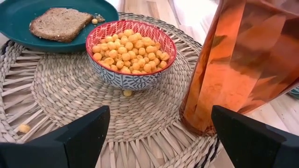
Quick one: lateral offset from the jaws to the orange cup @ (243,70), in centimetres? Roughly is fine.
Just about 6 centimetres to the right.

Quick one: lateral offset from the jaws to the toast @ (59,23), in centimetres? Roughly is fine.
Just about 18 centimetres to the left.

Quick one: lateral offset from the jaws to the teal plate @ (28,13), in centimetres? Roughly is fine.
Just about 23 centimetres to the left.

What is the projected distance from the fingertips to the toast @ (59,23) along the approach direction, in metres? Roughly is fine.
I'd say 0.20 metres.

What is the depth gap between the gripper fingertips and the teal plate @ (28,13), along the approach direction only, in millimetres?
212 millimetres along the approach axis.

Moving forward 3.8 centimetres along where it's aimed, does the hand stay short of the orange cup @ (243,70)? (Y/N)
N

